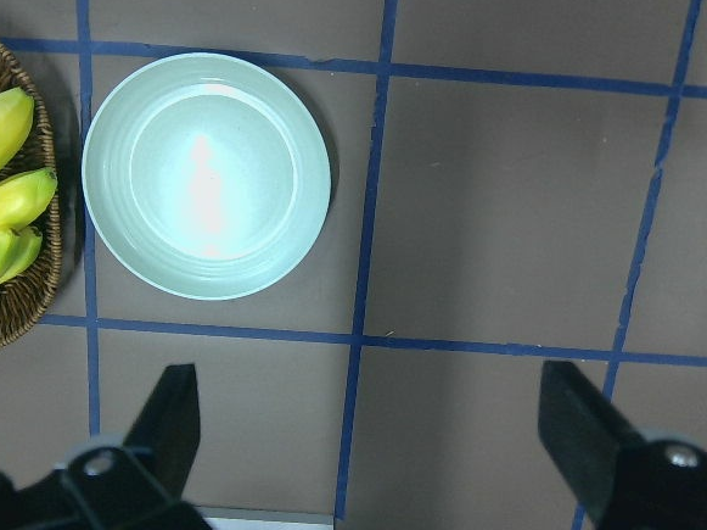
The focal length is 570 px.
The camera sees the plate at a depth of 18.5 inches.
